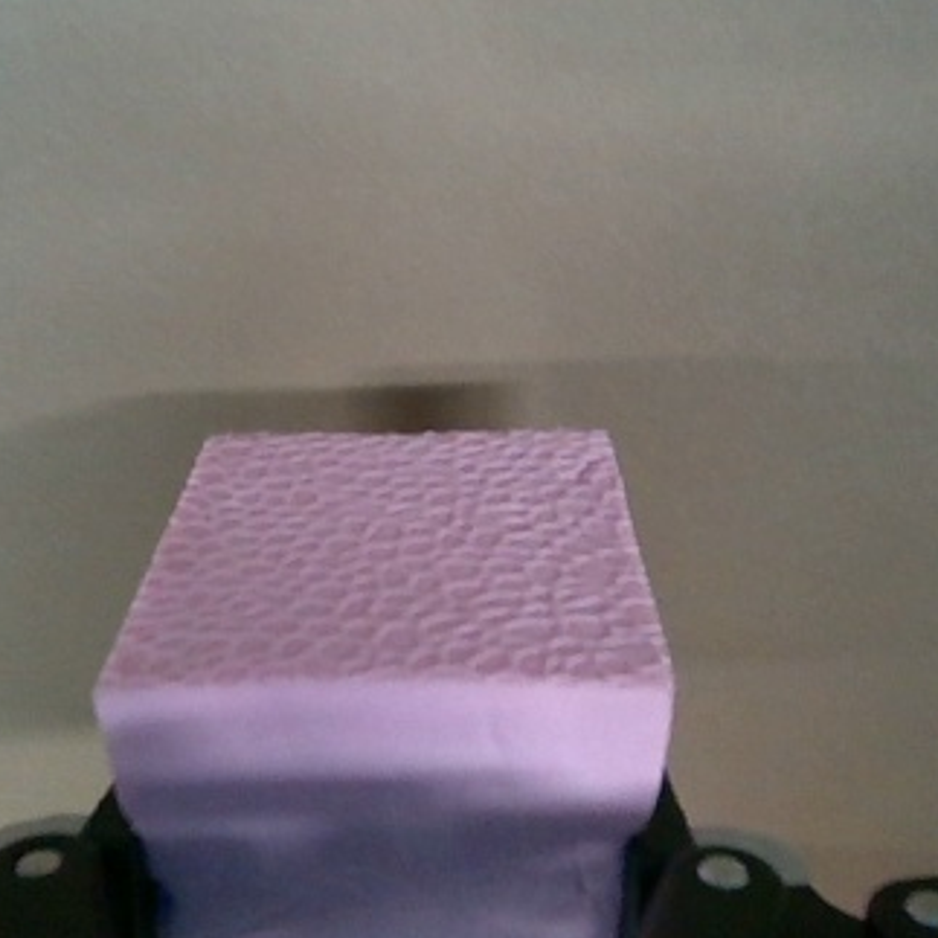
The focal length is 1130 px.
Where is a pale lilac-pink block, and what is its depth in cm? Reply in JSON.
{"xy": [384, 689], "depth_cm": 11.6}
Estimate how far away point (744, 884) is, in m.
0.11
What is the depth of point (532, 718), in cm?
11.7
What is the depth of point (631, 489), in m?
0.21
